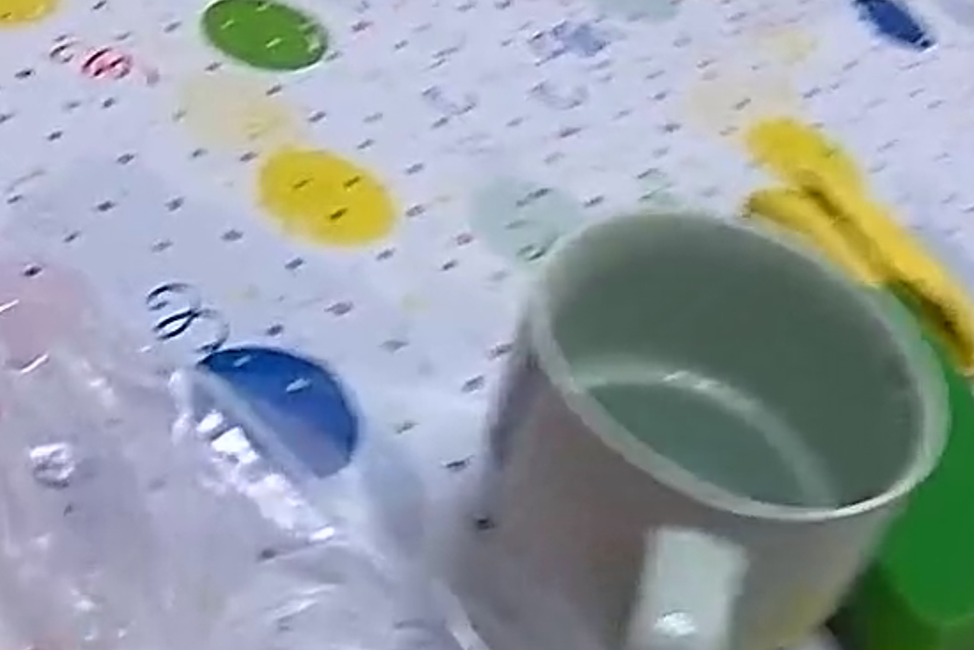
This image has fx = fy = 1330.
1. To put the pale green mug at the image centre by turning the camera, should the camera turn right or left? Answer in JSON.
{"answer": "right"}
2. Hit the pale green mug sideways toward the farthest side edge of the frame. Which way is that, right or left? Answer in JSON.
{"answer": "left"}
